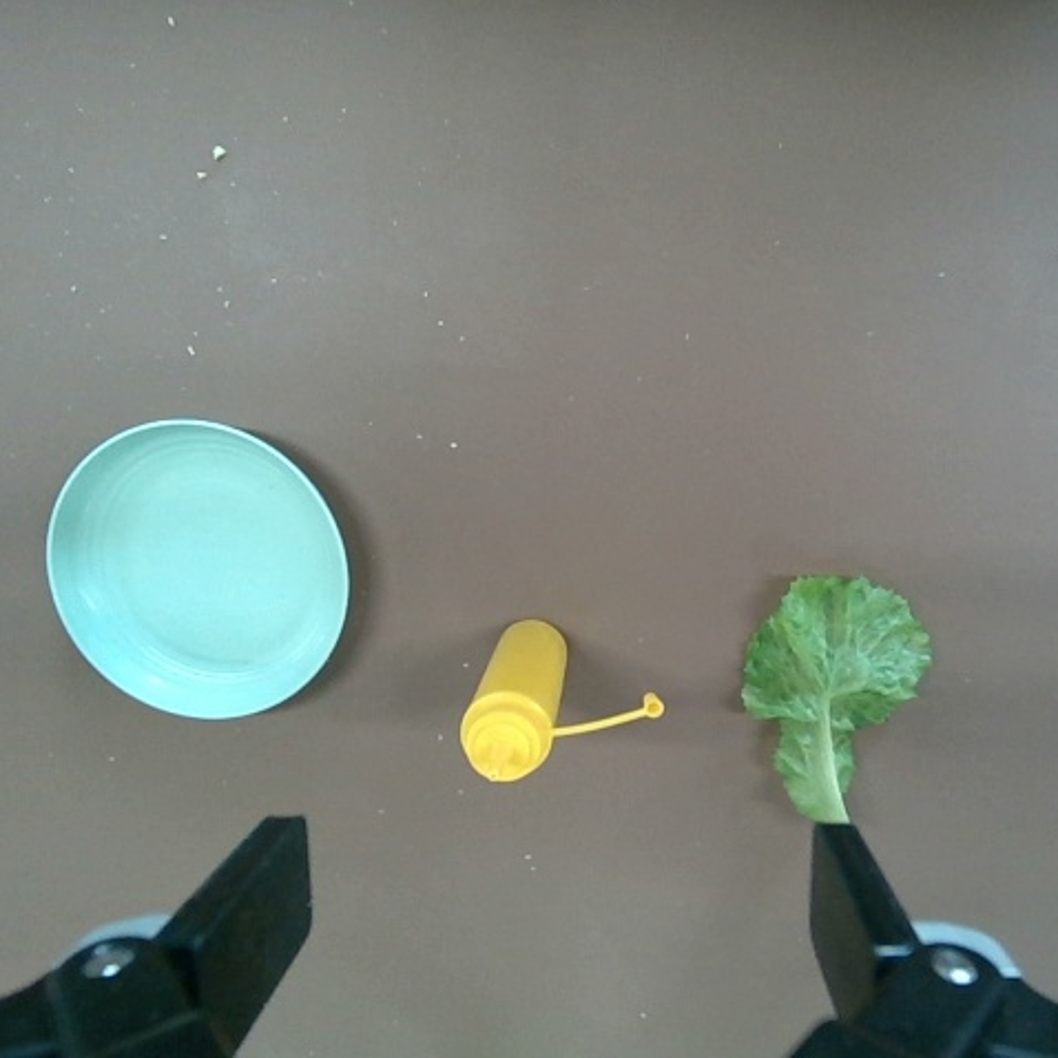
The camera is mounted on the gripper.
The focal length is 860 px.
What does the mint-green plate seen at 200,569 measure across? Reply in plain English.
Measured across, the mint-green plate seen at 200,569 comes to 199 millimetres.
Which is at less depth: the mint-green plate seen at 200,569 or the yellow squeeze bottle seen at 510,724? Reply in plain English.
Looking at the mint-green plate seen at 200,569 and the yellow squeeze bottle seen at 510,724, what sits nearer the lens is the yellow squeeze bottle.
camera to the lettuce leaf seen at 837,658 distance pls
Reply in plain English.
The lettuce leaf seen at 837,658 appears at a camera distance of 557 millimetres.
